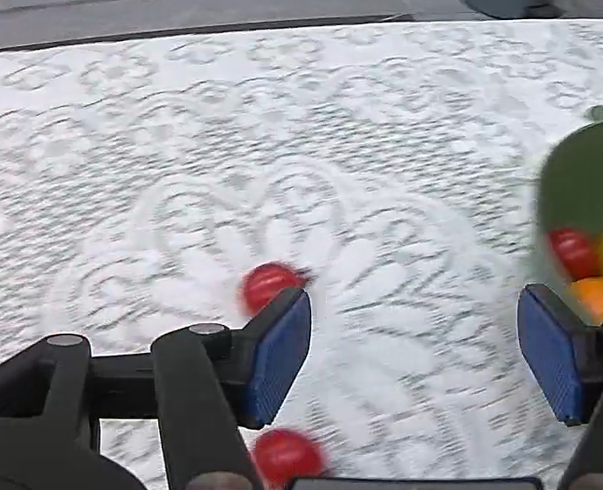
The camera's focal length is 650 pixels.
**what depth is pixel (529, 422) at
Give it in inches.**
About 11.2in

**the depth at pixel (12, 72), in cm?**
About 48.1cm

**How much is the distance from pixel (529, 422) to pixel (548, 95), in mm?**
About 300mm

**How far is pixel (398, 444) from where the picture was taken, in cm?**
About 27.8cm

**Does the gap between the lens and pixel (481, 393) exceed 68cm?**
No

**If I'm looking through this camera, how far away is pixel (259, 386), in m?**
About 0.104m

